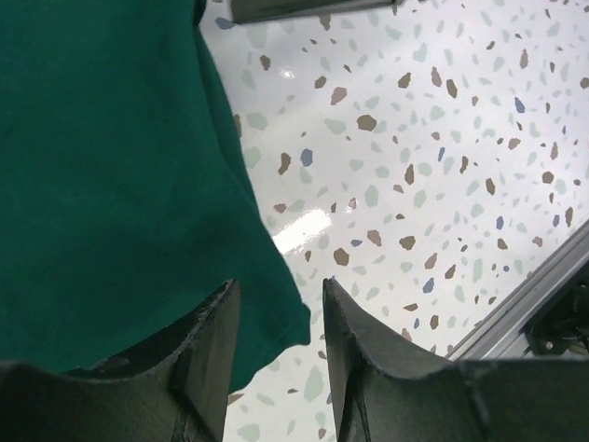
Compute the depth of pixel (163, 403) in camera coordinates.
6.0 cm

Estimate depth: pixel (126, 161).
21.9 cm

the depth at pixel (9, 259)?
20.3 cm

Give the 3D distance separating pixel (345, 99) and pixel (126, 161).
20.5 cm

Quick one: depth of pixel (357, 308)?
11.1 cm

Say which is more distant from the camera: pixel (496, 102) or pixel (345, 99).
pixel (496, 102)

